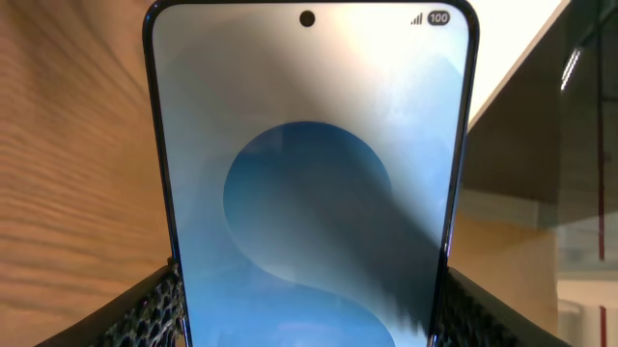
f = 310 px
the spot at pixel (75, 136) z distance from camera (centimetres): 24
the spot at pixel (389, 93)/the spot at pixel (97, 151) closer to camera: spot at pixel (389, 93)
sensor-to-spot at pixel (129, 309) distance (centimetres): 7
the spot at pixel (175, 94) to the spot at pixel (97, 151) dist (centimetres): 24
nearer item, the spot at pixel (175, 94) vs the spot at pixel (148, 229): spot at pixel (175, 94)
